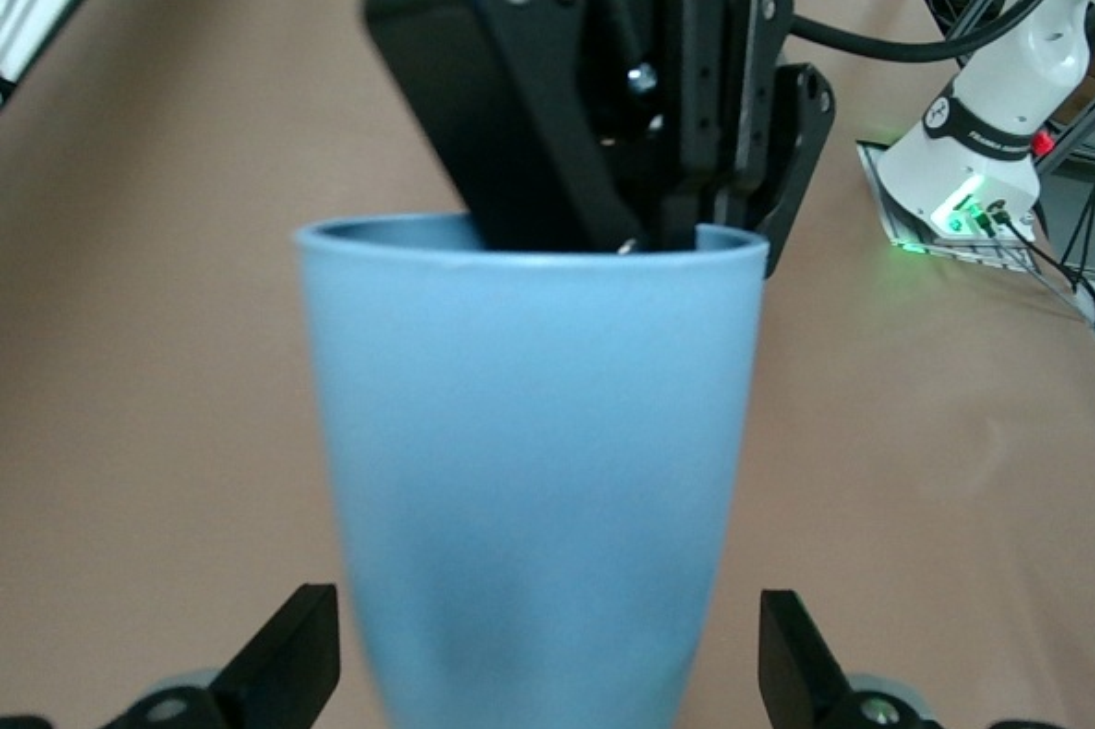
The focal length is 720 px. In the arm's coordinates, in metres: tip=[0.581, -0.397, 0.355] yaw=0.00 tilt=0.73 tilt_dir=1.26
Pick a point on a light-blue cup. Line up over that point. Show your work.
Light-blue cup: pixel (530, 414)
Going straight down, the gripper lands at: (551, 601)
Gap right in the picture ≈ -0.018 m
Gap up in the picture ≈ 0.009 m
Picture right, in the arm's axes = (cos(yaw), sin(yaw)) = (cos(0.00), sin(0.00)) = (1.000, 0.000)
Picture up, in the arm's axes = (-sin(yaw), cos(yaw)) = (0.000, 1.000)
Move = gap right × picture right + gap up × picture up = -0.018 × (1.000, 0.000) + 0.009 × (0.000, 1.000) = (-0.018, 0.009) m
New position = tip + move = (0.581, -0.397) + (-0.018, 0.009) = (0.563, -0.388) m
Distance to move = √((-0.018)² + 0.009²) = 0.02012 m
Lined up before moving (within 0.02 m)? 0.02012 ≥ 0.02, so no
